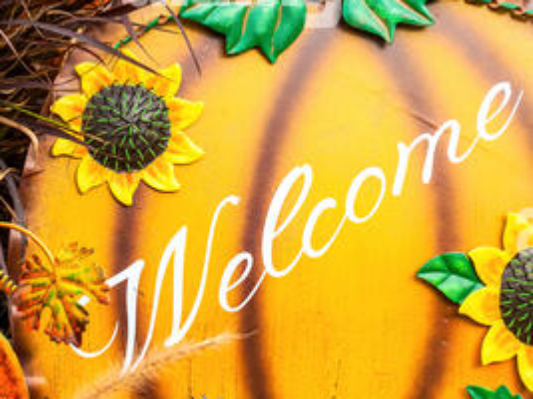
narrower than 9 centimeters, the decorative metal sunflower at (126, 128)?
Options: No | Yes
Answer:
No
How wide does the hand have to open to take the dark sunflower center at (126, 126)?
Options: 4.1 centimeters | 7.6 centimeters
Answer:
7.6 centimeters
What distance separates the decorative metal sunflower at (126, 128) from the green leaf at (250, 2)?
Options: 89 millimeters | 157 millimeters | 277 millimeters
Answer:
157 millimeters
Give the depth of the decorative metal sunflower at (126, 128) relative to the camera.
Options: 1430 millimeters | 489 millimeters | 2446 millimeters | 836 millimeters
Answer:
1430 millimeters
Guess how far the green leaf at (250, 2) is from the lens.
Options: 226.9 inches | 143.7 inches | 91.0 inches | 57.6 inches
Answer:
57.6 inches
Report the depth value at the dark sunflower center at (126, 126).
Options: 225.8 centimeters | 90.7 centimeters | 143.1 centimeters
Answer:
143.1 centimeters
